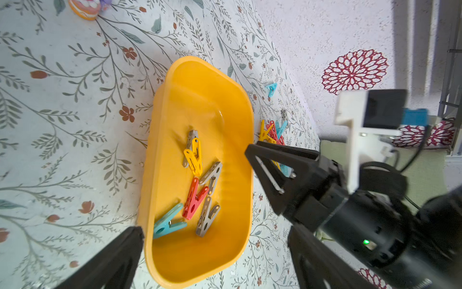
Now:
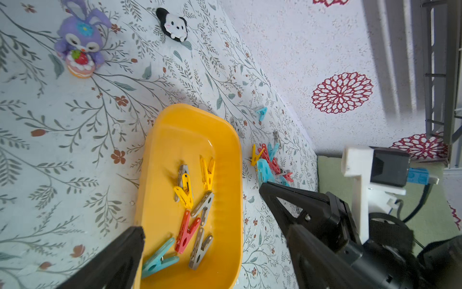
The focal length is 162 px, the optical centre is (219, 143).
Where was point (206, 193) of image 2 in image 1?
[214, 163]
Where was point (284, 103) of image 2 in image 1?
[293, 82]
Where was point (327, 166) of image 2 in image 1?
[329, 150]
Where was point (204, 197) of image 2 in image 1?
[213, 166]
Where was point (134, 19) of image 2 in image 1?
out of view
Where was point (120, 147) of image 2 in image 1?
[129, 103]
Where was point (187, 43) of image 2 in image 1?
[199, 0]
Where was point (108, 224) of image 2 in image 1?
[117, 183]
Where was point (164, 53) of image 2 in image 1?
[175, 7]
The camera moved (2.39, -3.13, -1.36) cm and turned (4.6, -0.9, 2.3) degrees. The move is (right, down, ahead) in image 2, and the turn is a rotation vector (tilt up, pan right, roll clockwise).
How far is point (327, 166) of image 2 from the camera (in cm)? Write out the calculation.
Match in image 1: (329, 150)
Lens distortion: small
Without the rotation = (329, 150) rotated by (-4.6, 0.9, -2.3) degrees = (334, 159)
Disparity in x = 334 - 327 = 7 px, too small to triangulate
Estimated depth ≈ 75.3 cm
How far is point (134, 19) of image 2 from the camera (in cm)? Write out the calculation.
Match in image 1: out of view, so can't triangulate
Estimated depth ≈ 26.9 cm
